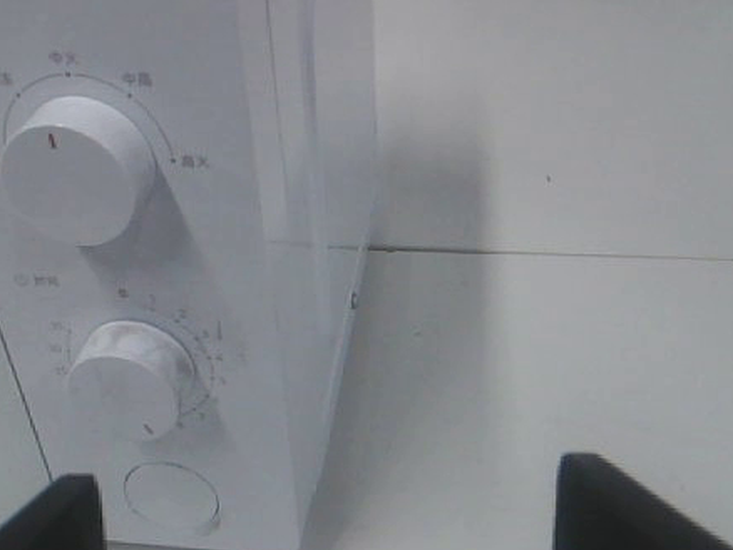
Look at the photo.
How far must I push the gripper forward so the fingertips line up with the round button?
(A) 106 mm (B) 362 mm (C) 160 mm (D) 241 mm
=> C
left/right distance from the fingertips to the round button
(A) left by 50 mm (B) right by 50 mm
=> A
